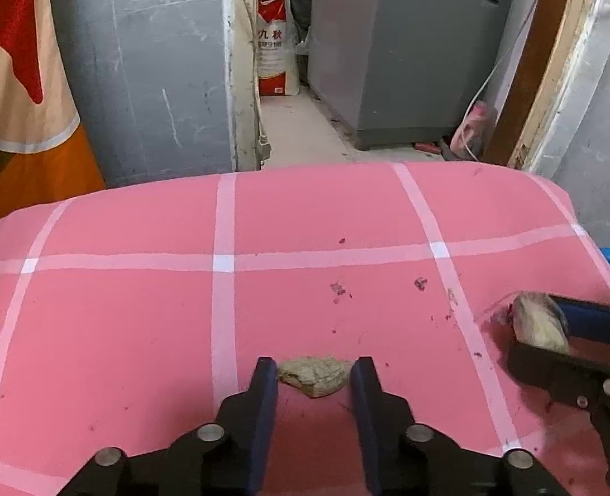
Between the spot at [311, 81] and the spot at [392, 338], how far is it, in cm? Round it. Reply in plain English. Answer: Roughly 134 cm in a straight line.
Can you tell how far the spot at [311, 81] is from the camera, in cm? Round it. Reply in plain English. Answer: Somewhere near 126 cm.
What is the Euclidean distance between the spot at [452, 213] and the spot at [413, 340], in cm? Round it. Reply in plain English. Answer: Just about 8 cm.
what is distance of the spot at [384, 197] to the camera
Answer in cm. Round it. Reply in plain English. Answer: I'd estimate 18 cm.
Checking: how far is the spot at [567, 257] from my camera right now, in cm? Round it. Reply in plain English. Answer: That's 15 cm.
